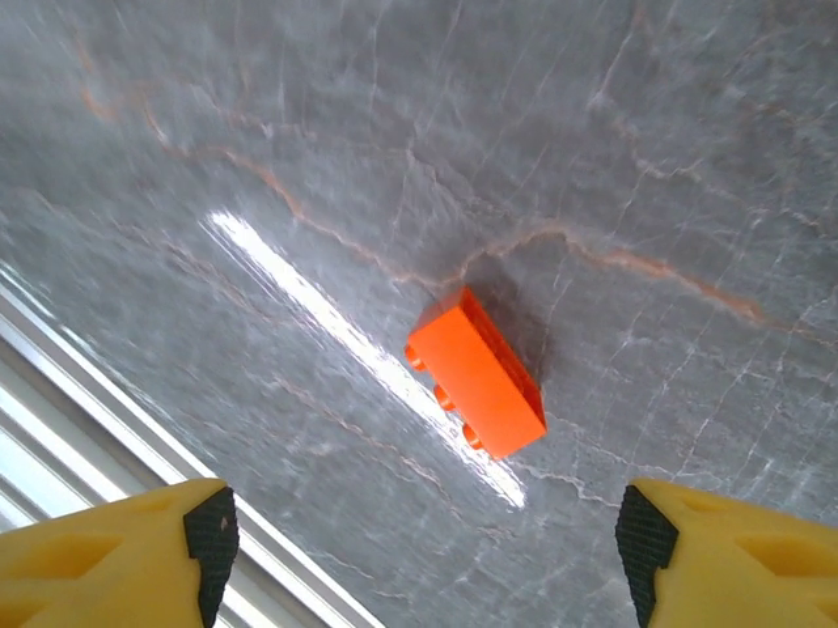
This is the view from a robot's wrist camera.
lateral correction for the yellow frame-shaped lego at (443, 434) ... yellow frame-shaped lego not visible
